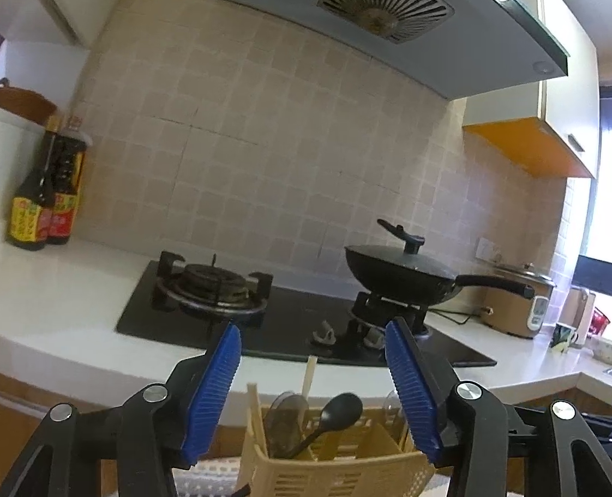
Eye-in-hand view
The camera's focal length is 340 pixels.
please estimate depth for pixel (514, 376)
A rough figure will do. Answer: ~22 in
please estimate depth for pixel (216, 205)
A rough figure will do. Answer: ~34 in
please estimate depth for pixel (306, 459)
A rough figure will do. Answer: ~9 in
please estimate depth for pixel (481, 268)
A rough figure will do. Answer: ~49 in
